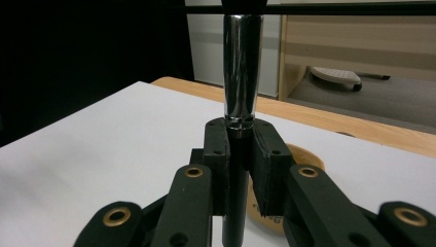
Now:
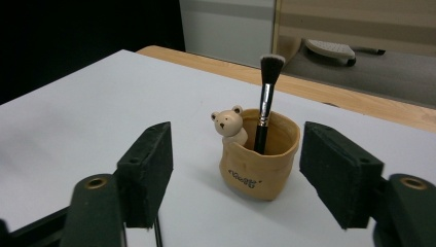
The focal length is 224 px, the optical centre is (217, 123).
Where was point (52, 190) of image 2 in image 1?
[75, 224]
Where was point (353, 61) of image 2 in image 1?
[359, 86]
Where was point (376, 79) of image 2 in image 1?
[384, 104]
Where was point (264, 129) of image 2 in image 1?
hidden
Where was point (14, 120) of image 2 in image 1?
[38, 152]
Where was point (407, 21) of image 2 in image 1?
[410, 48]
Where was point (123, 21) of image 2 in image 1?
[137, 52]
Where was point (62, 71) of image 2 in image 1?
[77, 100]
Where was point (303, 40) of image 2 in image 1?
[308, 67]
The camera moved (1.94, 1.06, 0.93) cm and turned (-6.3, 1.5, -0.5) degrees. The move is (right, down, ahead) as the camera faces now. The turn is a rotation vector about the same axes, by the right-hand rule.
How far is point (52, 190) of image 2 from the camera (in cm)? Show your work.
In image 1: (75, 224)
Lens distortion: small
With the camera's turn undone = (75, 224) rotated by (6.3, -1.5, 0.5) degrees = (72, 196)
Shift in x = 72 - 52 = 20 px
Pixels from centre = 72 - 217 = -145 px
Depth = (focal length · move right - pixels from centre · move ahead) / shift = (224 · 1.94 - (-145) · 0.93) / 20 = (434.56 - (-134.85)) / 20 = 569.41 / 20 = 28.5 cm
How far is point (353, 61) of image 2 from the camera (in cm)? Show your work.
In image 1: (359, 86)
Lens distortion: small
With the camera's turn undone = (359, 86) rotated by (6.3, -1.5, 0.5) degrees = (355, 62)
Shift in x = 355 - 353 = 2 px, too small to triangulate
Estimated depth ≈ 166.9 cm
